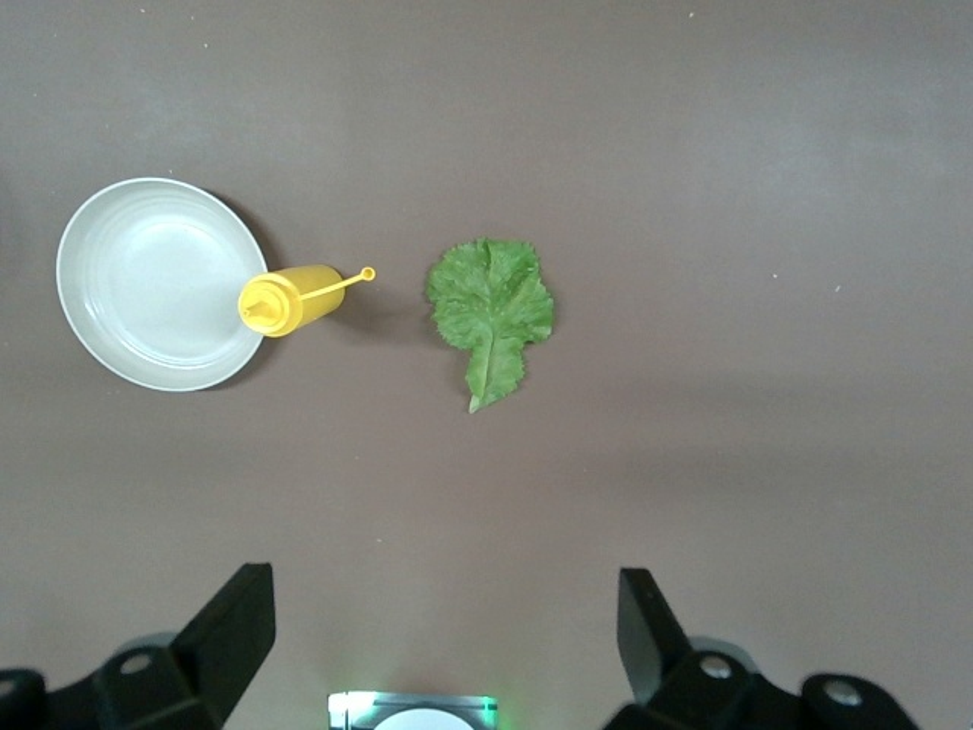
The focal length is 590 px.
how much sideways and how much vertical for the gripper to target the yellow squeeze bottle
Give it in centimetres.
13.6 centimetres left; 7.7 centimetres up.
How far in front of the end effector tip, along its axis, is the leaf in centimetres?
40.6 centimetres.
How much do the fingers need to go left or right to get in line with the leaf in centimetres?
1.6 centimetres right.
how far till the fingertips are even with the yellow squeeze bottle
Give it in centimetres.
27.1 centimetres.
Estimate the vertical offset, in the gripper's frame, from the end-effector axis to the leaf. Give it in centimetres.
7.7 centimetres up.
